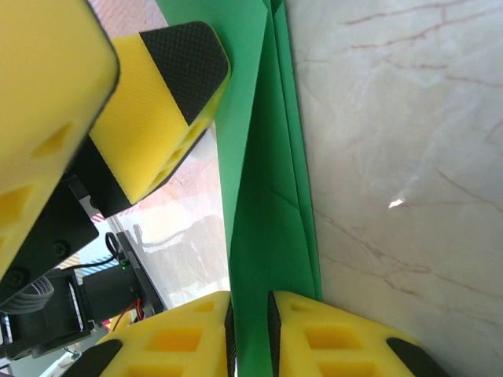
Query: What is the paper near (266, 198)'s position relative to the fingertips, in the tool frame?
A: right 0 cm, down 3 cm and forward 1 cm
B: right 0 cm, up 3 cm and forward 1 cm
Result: B
